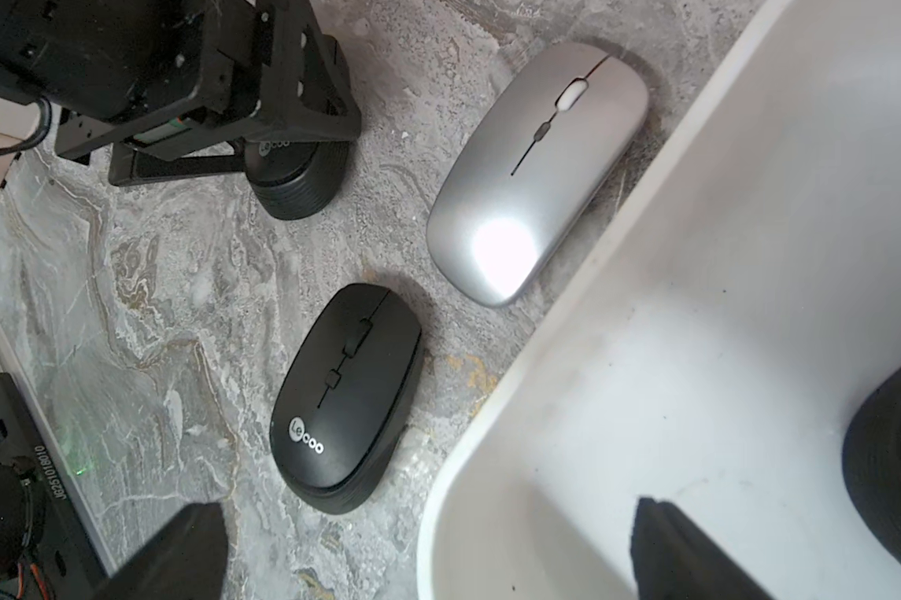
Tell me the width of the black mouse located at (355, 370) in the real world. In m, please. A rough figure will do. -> The real-world width of the black mouse located at (355, 370) is close to 0.06 meters.
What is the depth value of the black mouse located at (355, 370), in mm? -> The z-distance from the camera to the black mouse located at (355, 370) is 228 millimeters.
